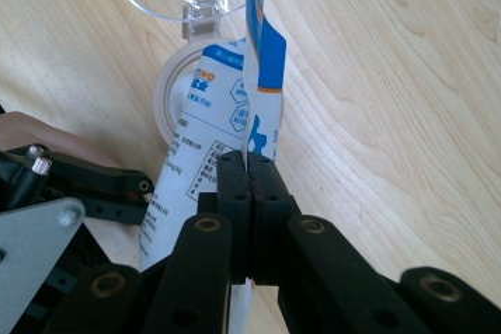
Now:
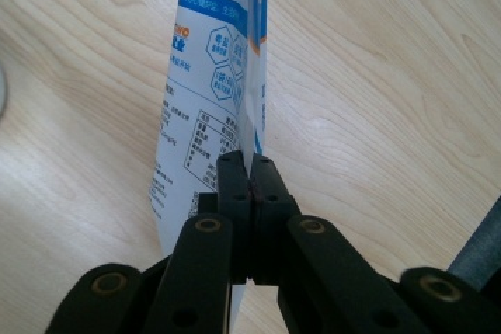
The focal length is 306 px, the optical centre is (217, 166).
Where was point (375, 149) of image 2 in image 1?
[485, 252]
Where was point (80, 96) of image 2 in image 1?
[293, 152]
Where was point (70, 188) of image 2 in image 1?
hidden
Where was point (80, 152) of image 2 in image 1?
hidden
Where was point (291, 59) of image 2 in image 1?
[441, 168]
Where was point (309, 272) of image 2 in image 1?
on the gripper
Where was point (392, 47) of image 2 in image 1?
out of view
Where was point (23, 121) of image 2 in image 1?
hidden
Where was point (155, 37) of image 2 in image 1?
[354, 126]
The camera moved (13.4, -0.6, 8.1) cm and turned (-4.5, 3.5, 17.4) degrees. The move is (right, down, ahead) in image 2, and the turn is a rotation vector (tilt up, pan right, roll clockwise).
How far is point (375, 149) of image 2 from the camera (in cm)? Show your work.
Same point in image 1: (485, 252)
Lens distortion: small
Corrected for the turn = (485, 252) rotated by (4.5, -3.5, -17.4) degrees = (461, 147)
Shift in x = 461 - 375 = 86 px
Pixels from centre = 461 - 217 = 244 px
Depth = (focal length * move right - pixels from centre * move ahead) / shift = (306 * 13.4 - 244 * 8.1) / 86 = (4100.4 - 1976.4) / 86 = 2124 / 86 = 24.7 cm
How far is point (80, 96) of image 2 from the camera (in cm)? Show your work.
Same point in image 1: (293, 152)
Lens distortion: small
Corrected for the turn = (293, 152) rotated by (4.5, -3.5, -17.4) degrees = (263, 109)
Shift in x = 263 - 80 = 183 px
Pixels from centre = 263 - 217 = 46 px
Depth = (focal length * move right - pixels from centre * move ahead) / shift = (306 * 13.4 - 46 * 8.1) / 183 = (4100.4 - 372.6) / 183 = 3727.8 / 183 = 20.4 cm
